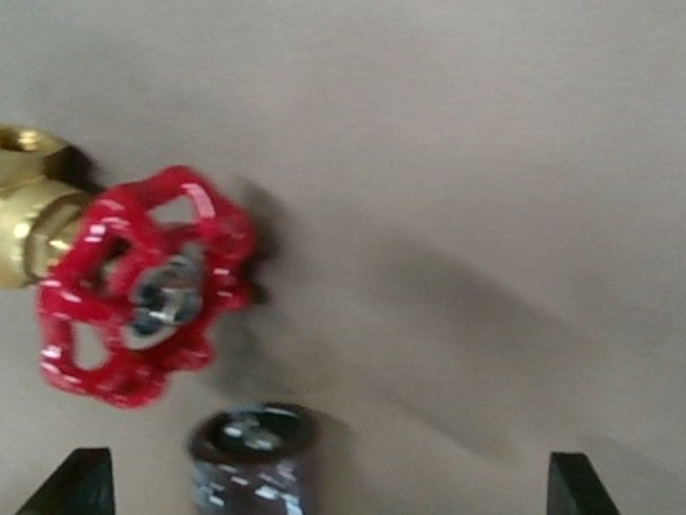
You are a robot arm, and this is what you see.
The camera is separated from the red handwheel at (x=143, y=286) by 14.2 cm.
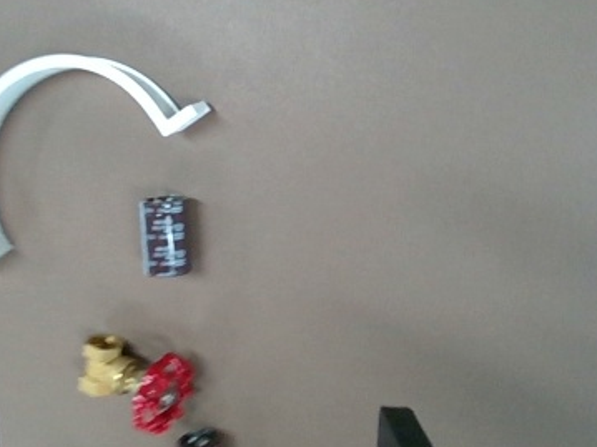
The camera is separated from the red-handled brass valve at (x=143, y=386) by 38.3 cm.
